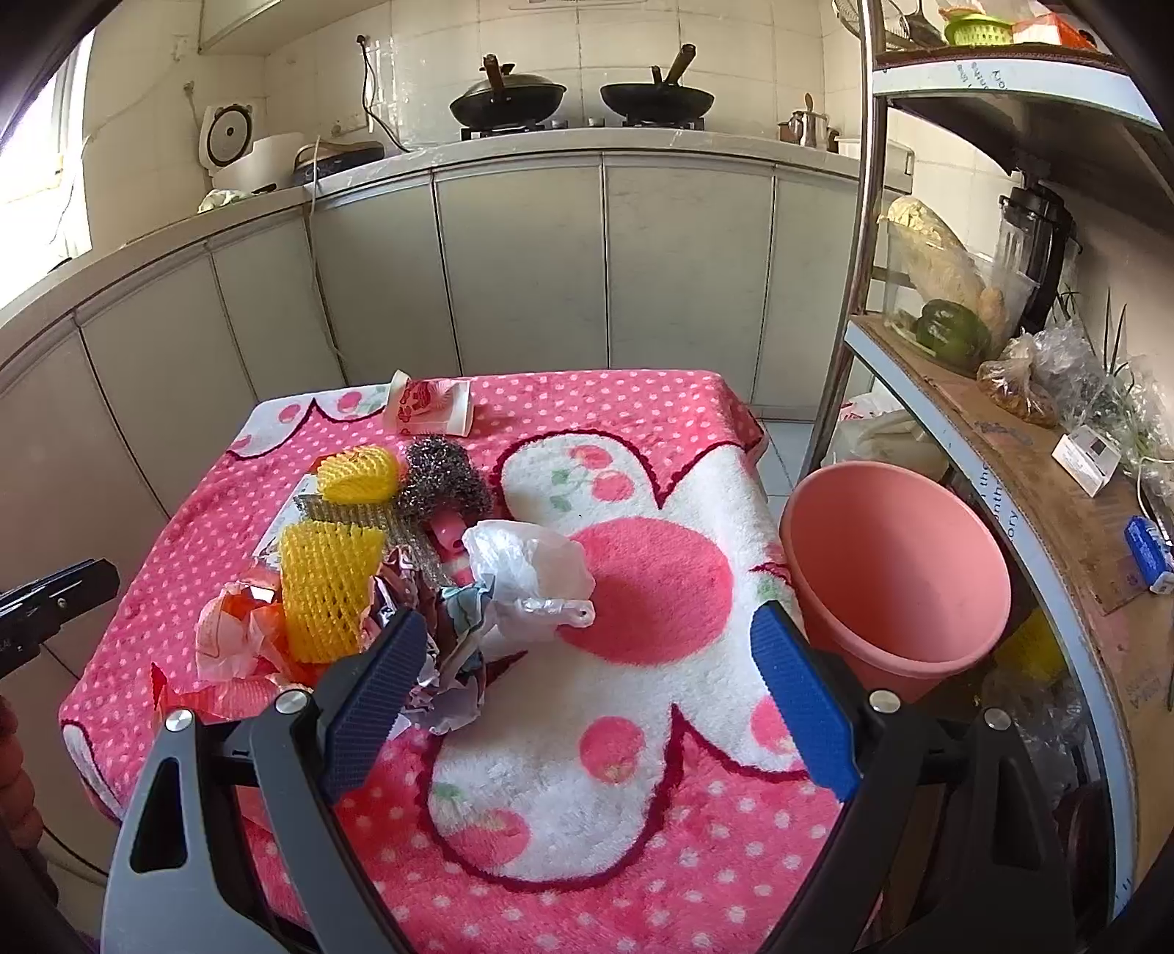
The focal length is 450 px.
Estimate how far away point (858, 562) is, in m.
0.426
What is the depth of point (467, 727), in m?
0.188
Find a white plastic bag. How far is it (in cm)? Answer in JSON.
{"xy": [544, 584], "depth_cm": 20.4}
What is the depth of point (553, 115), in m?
1.128
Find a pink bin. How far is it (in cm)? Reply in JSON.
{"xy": [902, 584], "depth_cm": 39.8}
